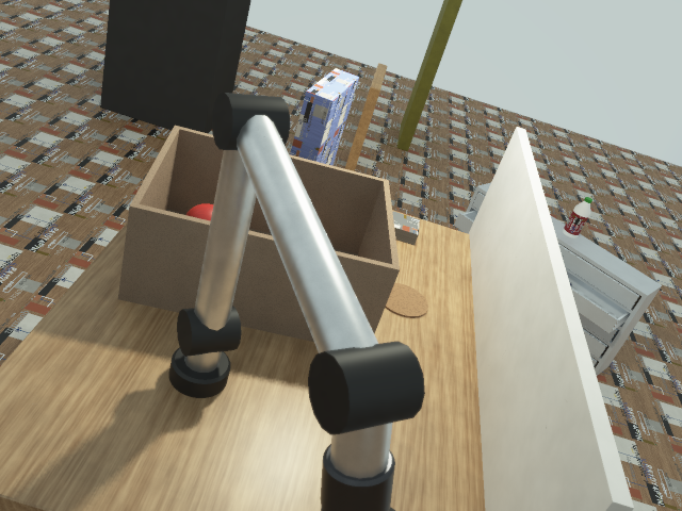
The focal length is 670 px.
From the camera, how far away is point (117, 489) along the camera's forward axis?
0.765 m

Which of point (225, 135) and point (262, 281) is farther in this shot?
point (262, 281)

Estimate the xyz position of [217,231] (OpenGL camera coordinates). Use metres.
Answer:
(-0.146, 0.028, -0.790)

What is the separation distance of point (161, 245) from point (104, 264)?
0.170 metres

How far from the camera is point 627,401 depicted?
2.686m

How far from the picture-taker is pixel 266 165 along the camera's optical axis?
65.8 centimetres

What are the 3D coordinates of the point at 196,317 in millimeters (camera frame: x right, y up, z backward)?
(-186, -80, -859)

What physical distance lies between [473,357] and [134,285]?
0.576m

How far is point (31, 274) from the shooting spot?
234.2 centimetres

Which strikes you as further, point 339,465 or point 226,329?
point 226,329

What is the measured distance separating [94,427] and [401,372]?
0.495 m

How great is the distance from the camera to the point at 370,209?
127.0cm

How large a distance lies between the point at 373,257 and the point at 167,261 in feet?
1.172

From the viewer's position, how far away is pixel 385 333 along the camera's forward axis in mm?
1142

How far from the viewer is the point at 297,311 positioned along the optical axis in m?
1.040

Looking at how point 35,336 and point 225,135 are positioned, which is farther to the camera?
point 35,336

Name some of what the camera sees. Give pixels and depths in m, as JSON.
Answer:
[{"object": "coaster", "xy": [406, 301], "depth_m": 1.233}]

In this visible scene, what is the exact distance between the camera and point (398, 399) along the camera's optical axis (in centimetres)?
49.3
